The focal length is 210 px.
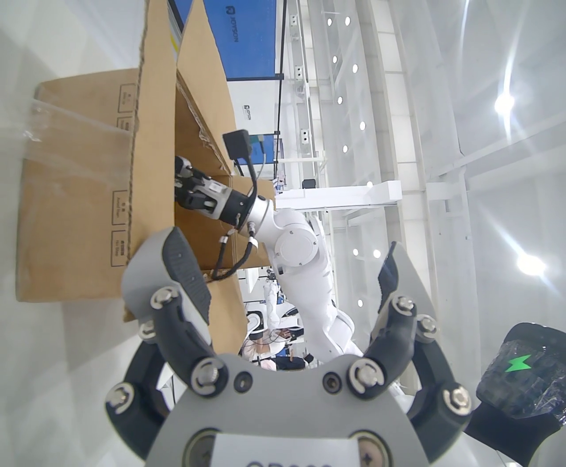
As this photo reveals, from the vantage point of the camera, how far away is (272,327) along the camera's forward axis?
1.856 metres

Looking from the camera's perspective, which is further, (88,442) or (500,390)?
(500,390)

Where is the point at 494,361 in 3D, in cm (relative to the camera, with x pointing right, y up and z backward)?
(45.9, -28.7, -42.7)

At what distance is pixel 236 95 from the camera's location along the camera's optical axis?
2945 millimetres

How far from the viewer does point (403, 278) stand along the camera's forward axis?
0.096 m

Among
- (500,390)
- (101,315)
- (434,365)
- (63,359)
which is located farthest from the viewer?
(500,390)

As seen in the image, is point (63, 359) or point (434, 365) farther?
point (63, 359)

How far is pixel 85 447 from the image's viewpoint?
22.5 centimetres

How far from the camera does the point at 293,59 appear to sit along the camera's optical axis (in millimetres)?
5741

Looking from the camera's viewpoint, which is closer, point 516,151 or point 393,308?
point 393,308

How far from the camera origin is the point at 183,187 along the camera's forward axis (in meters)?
0.300

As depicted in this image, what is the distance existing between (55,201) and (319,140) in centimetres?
712.0

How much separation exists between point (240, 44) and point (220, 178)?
256.6 cm

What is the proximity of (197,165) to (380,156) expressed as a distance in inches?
228.47

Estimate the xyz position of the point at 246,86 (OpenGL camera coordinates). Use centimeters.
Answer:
(-56.7, 198.7, -278.1)

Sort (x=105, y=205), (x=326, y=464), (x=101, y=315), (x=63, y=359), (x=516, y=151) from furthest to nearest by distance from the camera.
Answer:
(x=516, y=151)
(x=101, y=315)
(x=63, y=359)
(x=105, y=205)
(x=326, y=464)

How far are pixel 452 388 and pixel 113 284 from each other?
0.244m

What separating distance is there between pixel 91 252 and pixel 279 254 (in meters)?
0.235

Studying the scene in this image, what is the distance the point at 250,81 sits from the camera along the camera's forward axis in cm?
270.0

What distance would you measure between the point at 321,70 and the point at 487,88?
4.816 metres

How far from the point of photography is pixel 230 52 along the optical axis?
7.479 ft

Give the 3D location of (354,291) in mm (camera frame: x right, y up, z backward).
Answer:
(2032, -1782, -6474)

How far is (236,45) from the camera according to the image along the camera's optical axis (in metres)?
2.192
